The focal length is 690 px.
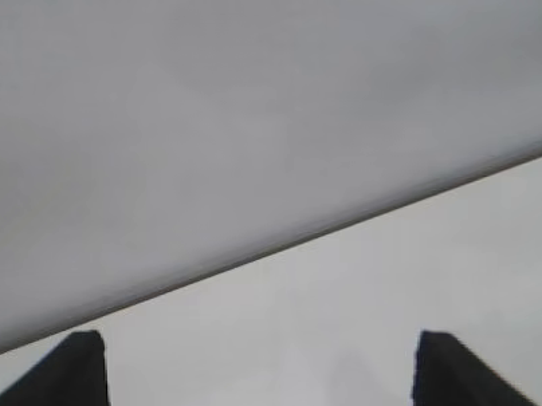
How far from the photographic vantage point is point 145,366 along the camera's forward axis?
14.28 inches

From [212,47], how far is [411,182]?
0.664 feet

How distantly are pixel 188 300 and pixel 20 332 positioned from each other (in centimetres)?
10.4

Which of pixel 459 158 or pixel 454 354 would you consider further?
pixel 459 158

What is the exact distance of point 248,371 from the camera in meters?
0.360

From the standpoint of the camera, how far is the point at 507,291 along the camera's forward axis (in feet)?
1.301

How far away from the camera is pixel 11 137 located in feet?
0.966

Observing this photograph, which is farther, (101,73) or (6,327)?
(6,327)

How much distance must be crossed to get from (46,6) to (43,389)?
0.629 ft

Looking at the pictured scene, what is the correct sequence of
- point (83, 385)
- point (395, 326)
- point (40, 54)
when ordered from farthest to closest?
point (395, 326), point (40, 54), point (83, 385)

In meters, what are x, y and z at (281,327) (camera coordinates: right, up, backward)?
(0.005, -0.069, -0.379)

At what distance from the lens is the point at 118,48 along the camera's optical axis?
11.03 inches

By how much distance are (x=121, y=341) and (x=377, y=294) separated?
0.475 feet

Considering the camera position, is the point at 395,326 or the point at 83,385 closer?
the point at 83,385

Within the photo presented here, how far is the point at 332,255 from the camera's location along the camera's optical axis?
413mm

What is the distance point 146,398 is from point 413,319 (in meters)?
0.150

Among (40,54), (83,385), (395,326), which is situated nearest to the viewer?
(83,385)

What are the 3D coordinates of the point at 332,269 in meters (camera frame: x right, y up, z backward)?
(0.036, -0.039, -0.404)

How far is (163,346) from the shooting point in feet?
1.216

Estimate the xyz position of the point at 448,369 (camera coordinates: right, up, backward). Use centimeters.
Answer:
(2.7, -2.5, -10.4)

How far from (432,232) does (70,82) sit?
238 millimetres

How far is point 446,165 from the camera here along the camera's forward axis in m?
0.457

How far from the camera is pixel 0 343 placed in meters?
0.406
